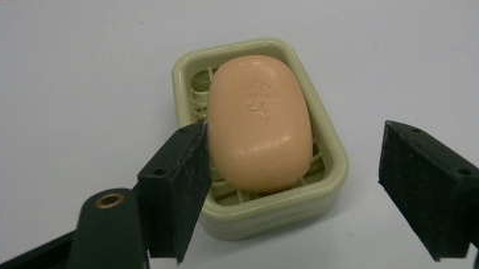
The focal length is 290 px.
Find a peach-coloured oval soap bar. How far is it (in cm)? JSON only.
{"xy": [257, 118], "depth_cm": 14.8}
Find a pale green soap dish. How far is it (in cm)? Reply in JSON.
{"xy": [240, 214], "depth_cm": 13.7}
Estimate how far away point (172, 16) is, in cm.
27.2
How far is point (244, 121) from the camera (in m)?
0.147
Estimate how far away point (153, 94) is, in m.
0.218
